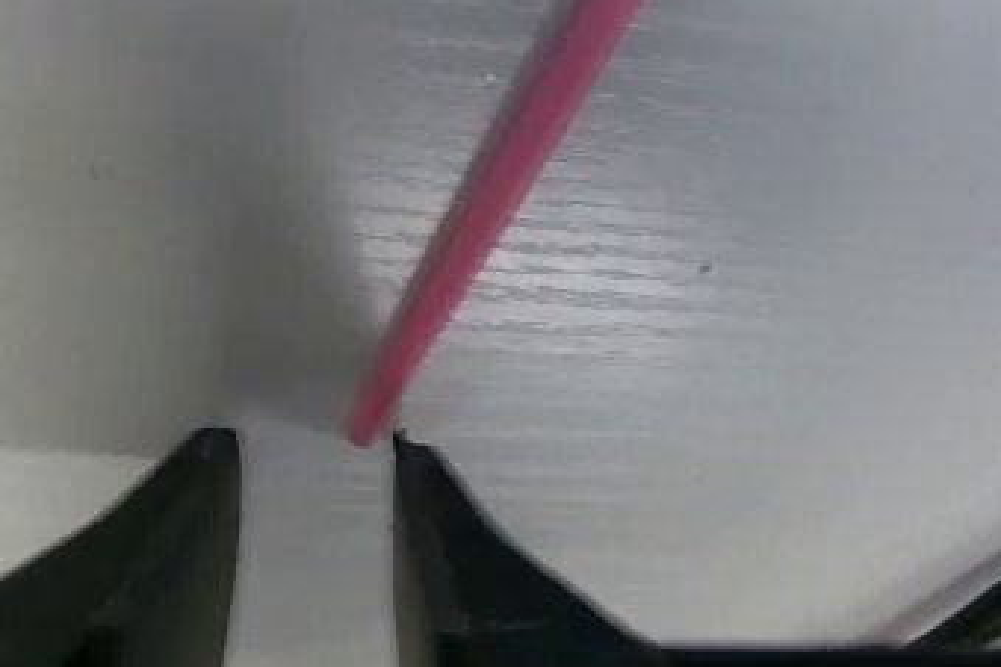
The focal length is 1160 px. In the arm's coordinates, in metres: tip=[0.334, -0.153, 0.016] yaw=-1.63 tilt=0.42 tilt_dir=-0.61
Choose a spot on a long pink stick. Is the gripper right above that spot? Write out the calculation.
Long pink stick: at (562, 104)
Going straight down, the gripper lands at: (301, 442)
Offset right in the image ≈ 0.031 m
Offset up in the image ≈ 0.045 m
Image right, in the arm's axes = (cos(yaw), sin(yaw)) = (cos(-1.63), sin(-1.63)) = (-0.059, -0.998)
Image up, in the arm's axes = (-sin(yaw), cos(yaw)) = (0.998, -0.059)
Move = offset right * image right + offset up * image up = 0.031 * (-0.059, -0.998) + 0.045 * (0.998, -0.059) = (0.043, -0.034) m
Goal = tip + move = (0.334, -0.153) + (0.043, -0.034) = (0.377, -0.187) m
Distance to move = sqrt(0.043^2 + (-0.034)^2) = 0.055 m
Lined up (within 0.02 m)? 0.055 >= 0.02, so no
